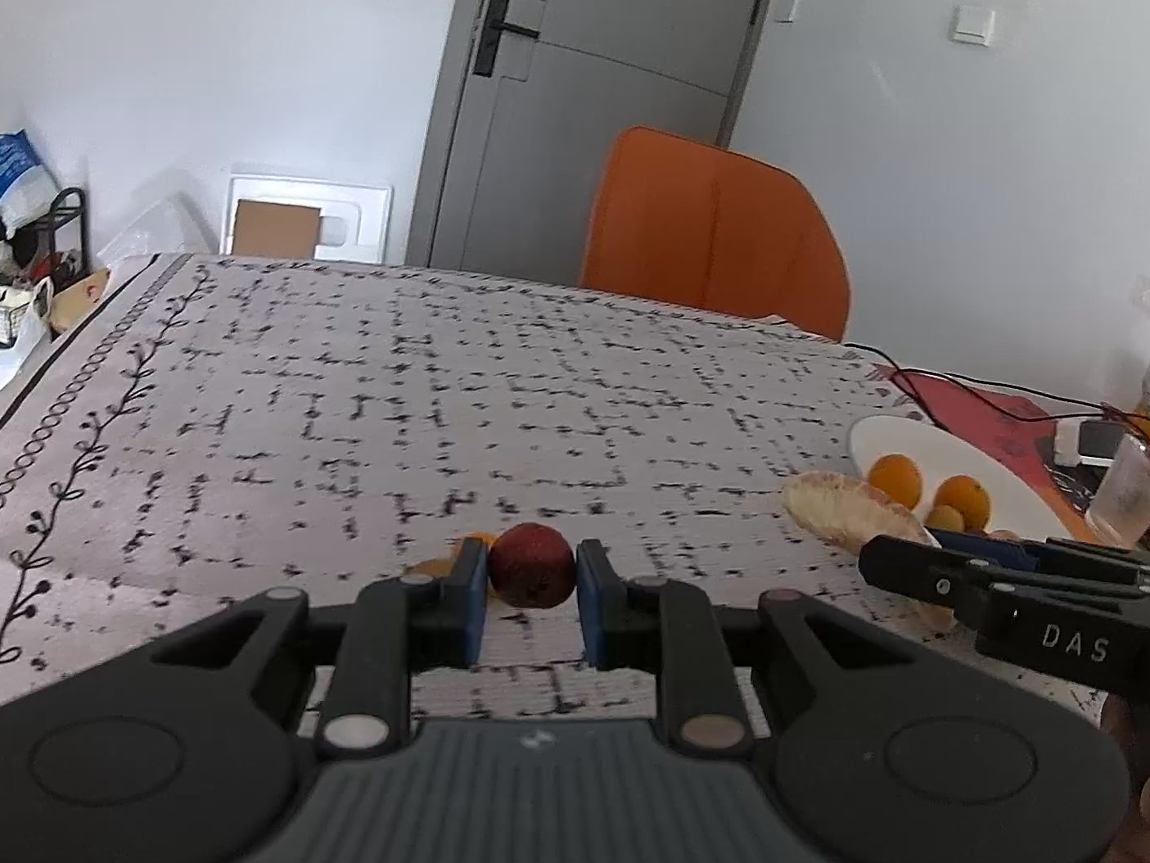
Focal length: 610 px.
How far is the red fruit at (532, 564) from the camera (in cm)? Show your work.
True span ≈ 2.1 cm
Edges: (532, 523), (532, 607)
Span in pixels = 607 − 523 = 84 px
Distance = focal length × true span ÷ span in pixels = 610 × 2.1 ÷ 84 = 15.2 cm
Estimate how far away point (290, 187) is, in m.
1.503
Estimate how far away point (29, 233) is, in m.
1.217
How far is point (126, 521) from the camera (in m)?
0.204
